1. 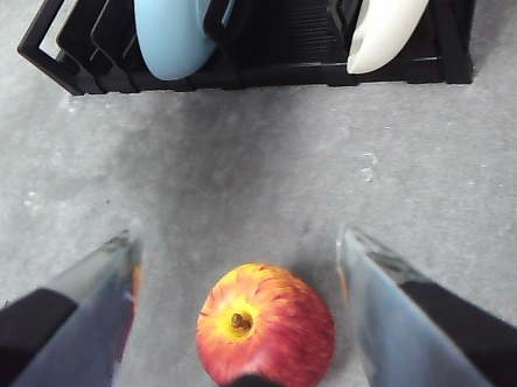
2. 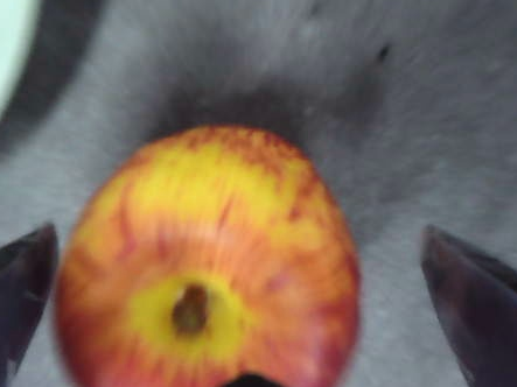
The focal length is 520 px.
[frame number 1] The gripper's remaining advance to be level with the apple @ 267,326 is four inches.
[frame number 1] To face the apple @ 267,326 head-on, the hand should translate one inch to the right and four inches down.
